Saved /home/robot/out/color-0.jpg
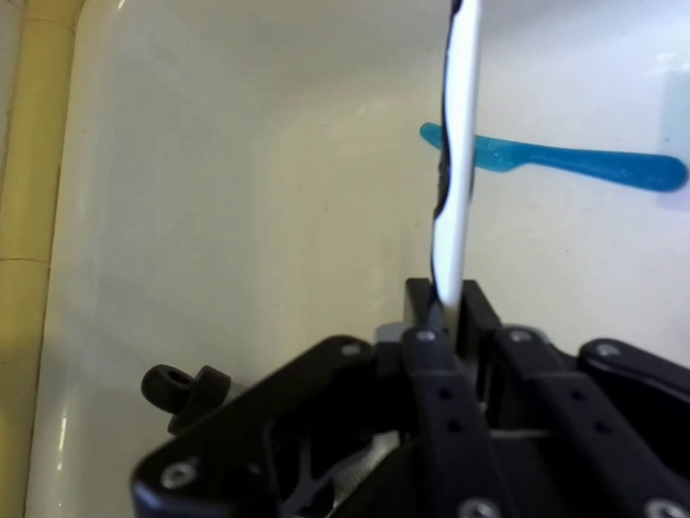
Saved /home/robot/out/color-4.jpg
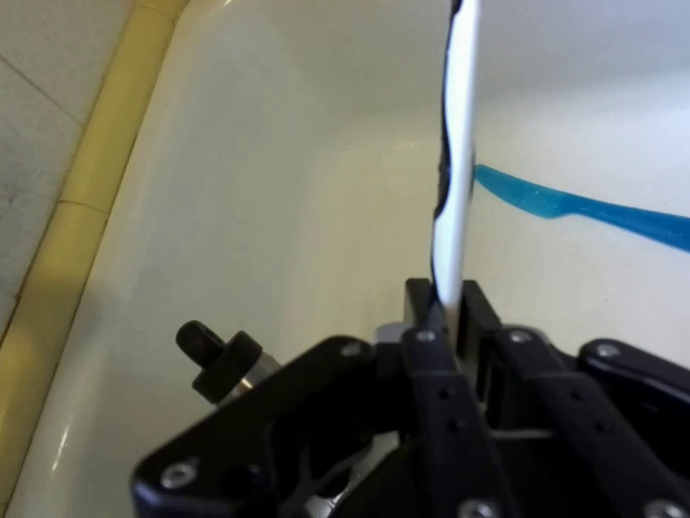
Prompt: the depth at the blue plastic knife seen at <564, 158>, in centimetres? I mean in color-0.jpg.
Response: 35.3 cm

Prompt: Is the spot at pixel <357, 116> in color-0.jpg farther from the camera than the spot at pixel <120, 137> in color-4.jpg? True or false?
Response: true

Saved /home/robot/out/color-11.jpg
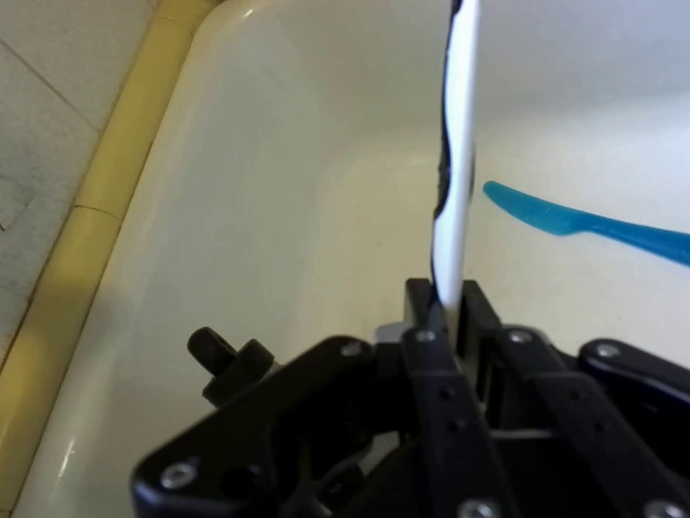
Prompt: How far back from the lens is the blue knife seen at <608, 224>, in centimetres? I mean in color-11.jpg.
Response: 36.6 cm

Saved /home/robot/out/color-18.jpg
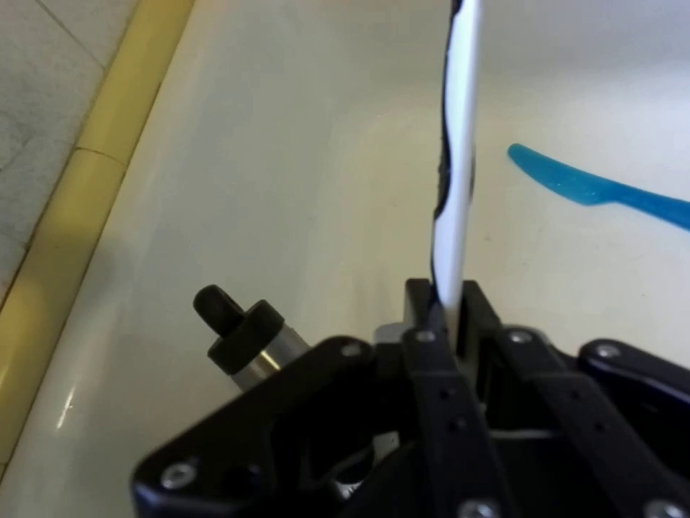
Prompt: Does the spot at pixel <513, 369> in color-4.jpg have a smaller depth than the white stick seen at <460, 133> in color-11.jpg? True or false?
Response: true

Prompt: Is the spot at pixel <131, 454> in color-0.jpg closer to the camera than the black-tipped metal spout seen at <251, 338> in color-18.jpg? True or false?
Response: false

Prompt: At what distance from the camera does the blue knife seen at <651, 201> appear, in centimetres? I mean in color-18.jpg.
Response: 34.4 cm

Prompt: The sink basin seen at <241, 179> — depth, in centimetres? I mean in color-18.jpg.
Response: 33.8 cm

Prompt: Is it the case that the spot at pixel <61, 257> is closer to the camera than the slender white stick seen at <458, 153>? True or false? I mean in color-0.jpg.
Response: false

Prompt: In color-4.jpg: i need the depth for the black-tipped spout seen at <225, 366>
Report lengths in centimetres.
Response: 24.7 cm

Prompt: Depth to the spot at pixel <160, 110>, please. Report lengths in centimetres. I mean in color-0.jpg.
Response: 35.5 cm

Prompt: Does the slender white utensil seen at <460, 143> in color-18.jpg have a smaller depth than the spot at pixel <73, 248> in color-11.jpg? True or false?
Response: true

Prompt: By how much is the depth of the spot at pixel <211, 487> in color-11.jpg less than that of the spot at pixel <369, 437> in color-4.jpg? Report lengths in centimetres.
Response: 4.2 cm

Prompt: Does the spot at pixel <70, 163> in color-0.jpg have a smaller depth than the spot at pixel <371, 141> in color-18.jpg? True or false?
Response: true

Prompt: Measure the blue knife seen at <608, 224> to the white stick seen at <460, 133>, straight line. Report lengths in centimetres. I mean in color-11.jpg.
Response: 27.0 cm

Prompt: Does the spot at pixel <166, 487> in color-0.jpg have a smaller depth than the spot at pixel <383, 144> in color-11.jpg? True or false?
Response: true

